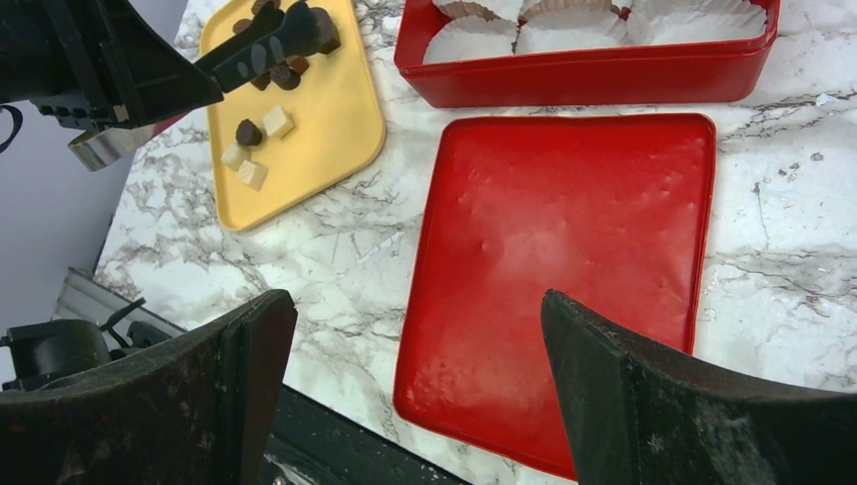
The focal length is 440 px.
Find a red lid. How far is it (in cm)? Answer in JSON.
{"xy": [569, 206], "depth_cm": 32.3}
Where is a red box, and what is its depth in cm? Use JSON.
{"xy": [694, 73], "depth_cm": 26.7}
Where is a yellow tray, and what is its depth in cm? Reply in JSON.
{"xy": [335, 140], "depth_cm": 43.9}
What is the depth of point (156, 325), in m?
0.51
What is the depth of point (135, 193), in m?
0.59
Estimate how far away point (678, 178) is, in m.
0.29
